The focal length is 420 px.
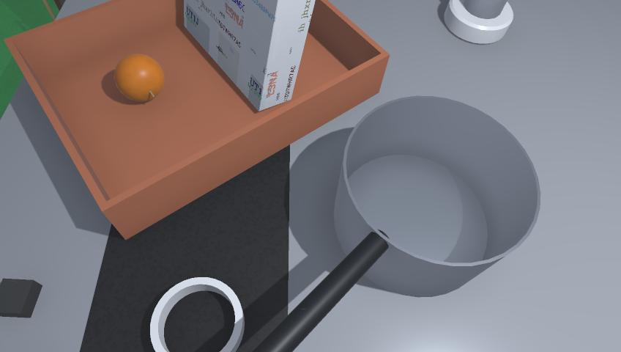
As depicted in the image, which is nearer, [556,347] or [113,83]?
[556,347]

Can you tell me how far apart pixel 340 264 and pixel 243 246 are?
165 mm

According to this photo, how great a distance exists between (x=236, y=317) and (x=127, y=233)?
6.42 inches

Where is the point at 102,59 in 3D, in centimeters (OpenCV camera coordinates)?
(-31.1, -17.4, 62.4)

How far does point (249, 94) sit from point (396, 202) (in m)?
0.247

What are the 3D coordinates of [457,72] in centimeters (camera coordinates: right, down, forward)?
(23.1, -16.2, 65.9)

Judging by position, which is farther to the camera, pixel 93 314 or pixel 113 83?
pixel 113 83

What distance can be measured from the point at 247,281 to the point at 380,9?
0.519 metres

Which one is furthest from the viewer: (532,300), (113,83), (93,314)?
(113,83)

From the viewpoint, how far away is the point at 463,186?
547mm

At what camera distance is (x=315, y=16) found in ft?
2.119

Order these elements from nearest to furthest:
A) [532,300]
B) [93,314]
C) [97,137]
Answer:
1. [93,314]
2. [532,300]
3. [97,137]

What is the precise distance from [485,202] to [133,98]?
47.6 cm

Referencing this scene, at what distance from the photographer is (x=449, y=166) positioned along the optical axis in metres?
0.555

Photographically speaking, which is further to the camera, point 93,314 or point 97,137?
point 97,137

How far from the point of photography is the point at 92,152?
0.540m

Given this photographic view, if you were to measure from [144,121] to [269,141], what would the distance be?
0.182 meters

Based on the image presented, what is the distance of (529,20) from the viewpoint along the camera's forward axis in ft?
2.416

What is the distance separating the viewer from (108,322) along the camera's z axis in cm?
43.9

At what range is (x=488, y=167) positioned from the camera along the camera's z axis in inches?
19.77

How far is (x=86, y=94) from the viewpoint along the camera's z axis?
58.8 centimetres

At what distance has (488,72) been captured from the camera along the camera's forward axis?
664 mm

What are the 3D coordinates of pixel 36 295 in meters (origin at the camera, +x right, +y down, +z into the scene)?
(-0.291, 0.127, 0.444)
